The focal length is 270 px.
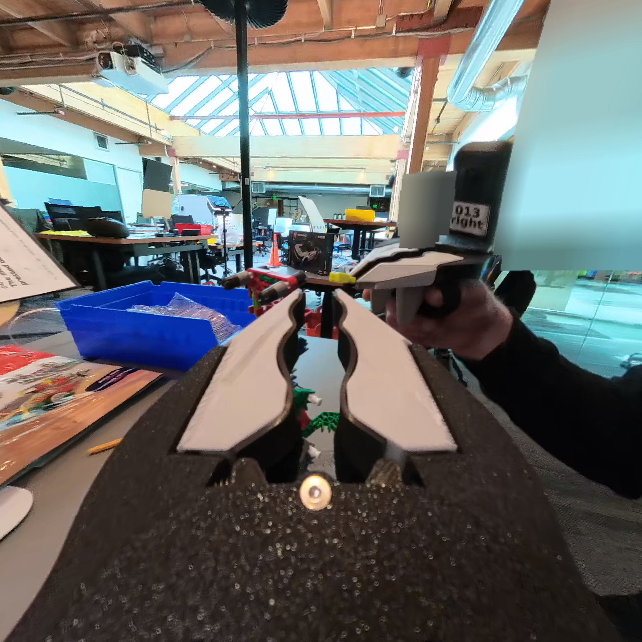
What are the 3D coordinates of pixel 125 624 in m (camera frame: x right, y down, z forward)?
(-0.027, 0.042, 0.037)

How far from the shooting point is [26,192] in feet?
15.851

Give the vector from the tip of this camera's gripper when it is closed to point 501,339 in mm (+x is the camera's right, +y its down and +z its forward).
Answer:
(181, 35, 120)

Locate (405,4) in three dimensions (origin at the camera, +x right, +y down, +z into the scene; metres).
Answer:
(0.914, -3.427, 2.917)

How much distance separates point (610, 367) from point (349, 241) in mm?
3772

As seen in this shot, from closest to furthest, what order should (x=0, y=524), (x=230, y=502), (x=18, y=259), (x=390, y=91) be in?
(x=230, y=502) → (x=0, y=524) → (x=18, y=259) → (x=390, y=91)

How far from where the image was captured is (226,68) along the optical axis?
356.6 cm

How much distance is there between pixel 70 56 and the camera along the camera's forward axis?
361.6 centimetres

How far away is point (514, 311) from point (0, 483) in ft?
1.693

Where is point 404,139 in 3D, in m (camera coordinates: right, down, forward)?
(1.475, -3.199, 4.742)

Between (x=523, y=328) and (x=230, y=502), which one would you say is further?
(x=523, y=328)

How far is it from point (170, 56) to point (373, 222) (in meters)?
3.868

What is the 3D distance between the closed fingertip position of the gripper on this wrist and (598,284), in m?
5.344

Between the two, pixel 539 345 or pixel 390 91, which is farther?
pixel 390 91

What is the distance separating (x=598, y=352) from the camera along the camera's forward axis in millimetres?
2410

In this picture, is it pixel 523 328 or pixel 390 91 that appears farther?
pixel 390 91

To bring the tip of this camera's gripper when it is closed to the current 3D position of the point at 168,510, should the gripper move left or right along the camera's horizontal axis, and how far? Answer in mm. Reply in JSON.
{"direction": "left", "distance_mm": 28}

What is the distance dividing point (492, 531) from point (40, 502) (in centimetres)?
36.2

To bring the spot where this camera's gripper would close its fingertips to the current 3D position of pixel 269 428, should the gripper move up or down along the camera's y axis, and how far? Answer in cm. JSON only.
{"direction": "down", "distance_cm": 4.2}

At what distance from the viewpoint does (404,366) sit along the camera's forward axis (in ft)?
0.281

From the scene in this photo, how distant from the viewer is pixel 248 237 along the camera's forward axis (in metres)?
1.494

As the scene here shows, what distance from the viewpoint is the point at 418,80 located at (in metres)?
3.330

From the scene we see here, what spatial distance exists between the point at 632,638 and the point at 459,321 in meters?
0.244

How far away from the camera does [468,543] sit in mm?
45

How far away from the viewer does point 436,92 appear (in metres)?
3.983

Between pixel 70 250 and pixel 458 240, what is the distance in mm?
2872

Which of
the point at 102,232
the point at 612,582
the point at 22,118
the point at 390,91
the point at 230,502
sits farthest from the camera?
the point at 22,118
